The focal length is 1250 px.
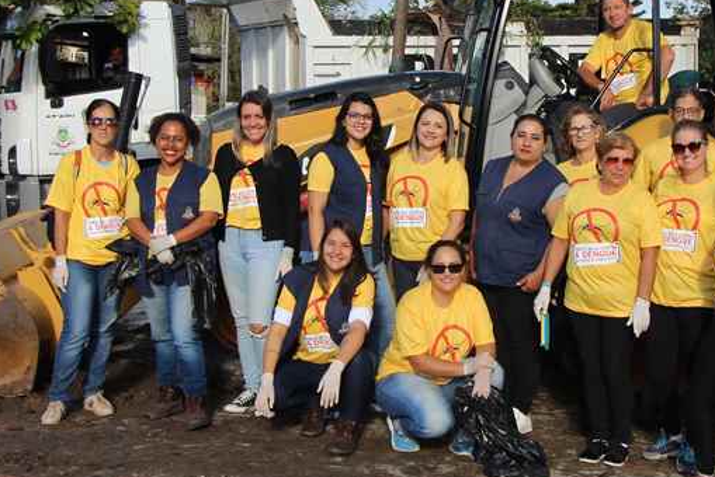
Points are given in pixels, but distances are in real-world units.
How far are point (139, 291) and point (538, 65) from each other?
283 cm

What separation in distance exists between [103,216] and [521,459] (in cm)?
253

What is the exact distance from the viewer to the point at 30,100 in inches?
496

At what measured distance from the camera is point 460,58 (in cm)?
777

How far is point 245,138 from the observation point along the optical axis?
6821mm

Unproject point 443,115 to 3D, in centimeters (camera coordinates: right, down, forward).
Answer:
(44, -63, 640)

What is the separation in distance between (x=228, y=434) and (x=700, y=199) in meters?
2.66

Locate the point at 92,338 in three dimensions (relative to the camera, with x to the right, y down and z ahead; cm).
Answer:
(-142, 53, 685)

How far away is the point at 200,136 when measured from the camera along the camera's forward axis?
7848mm

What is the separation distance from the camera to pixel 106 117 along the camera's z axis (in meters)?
6.61

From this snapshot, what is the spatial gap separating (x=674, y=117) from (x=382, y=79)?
2.18m

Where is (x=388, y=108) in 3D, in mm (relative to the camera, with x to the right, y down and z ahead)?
(195, -820, 7837)

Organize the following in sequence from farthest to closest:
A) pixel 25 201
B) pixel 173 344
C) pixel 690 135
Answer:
pixel 25 201 > pixel 173 344 > pixel 690 135

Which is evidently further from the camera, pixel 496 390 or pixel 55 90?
pixel 55 90

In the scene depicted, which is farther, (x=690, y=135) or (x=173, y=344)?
(x=173, y=344)

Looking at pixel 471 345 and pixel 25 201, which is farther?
pixel 25 201

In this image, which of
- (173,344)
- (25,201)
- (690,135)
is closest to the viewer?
(690,135)

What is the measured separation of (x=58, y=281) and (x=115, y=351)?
1875 millimetres

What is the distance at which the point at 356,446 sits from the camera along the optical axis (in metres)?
6.24

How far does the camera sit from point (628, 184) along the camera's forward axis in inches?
234

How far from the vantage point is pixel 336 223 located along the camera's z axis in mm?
6374

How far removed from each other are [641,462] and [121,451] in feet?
8.30

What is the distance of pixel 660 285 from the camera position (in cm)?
587
